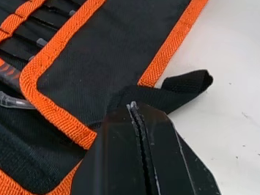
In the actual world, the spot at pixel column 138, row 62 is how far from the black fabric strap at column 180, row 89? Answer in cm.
Around 3 centimeters.
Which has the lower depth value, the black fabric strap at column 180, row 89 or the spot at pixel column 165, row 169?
The spot at pixel column 165, row 169.
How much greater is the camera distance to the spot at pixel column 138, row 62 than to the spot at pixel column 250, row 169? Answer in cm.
Around 2 centimeters.
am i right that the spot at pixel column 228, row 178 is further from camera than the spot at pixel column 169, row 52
No.
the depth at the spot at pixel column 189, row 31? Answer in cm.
Around 19 centimeters.
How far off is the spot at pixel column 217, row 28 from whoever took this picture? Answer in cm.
Around 20 centimeters.
